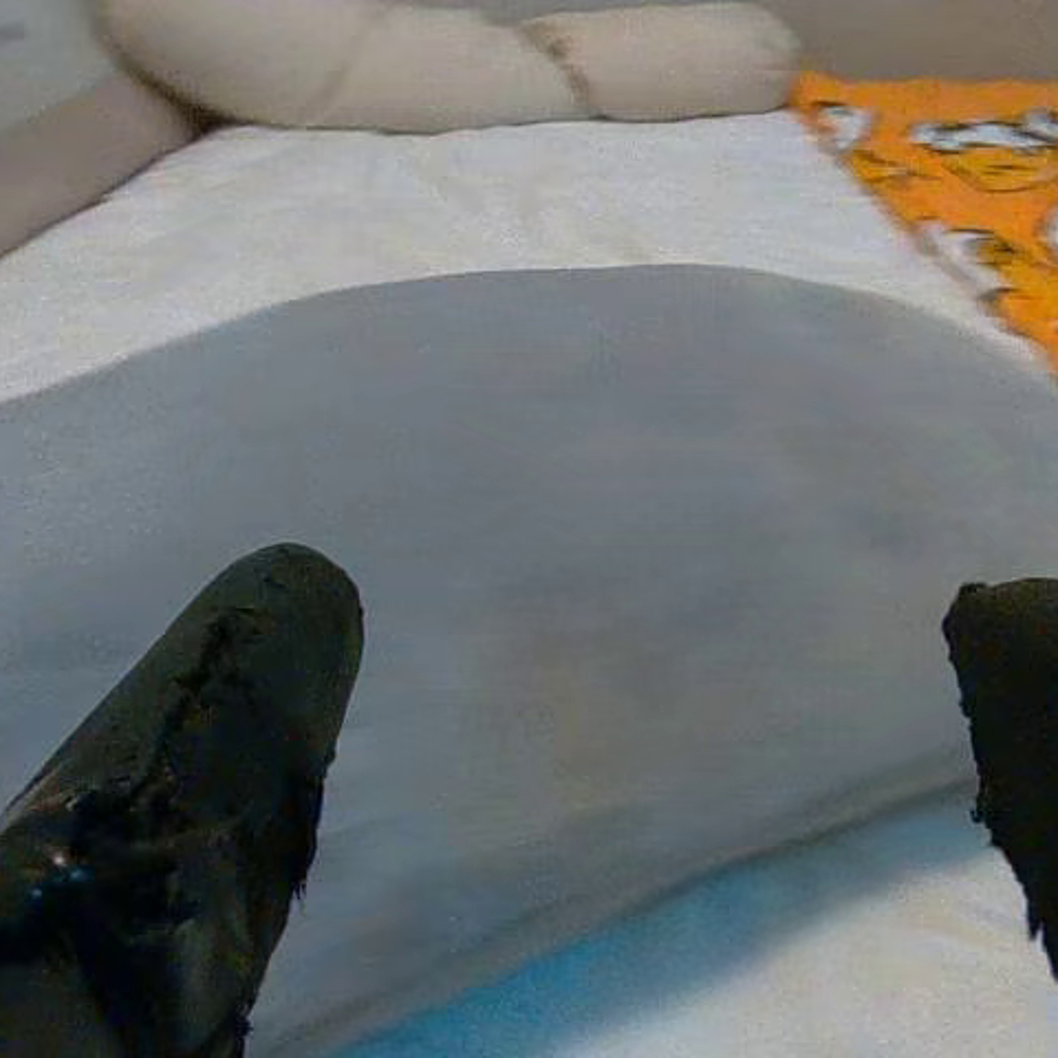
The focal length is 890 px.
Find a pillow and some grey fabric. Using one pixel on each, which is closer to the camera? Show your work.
Pillow: at (336, 65), depth ≈ 90.9 cm
Grey fabric: at (660, 519), depth ≈ 18.8 cm
Compare the depths: 18.8 < 90.9
Closer to the camera: grey fabric
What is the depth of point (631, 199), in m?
0.742
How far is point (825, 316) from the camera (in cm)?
26.9
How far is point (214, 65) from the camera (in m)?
0.900
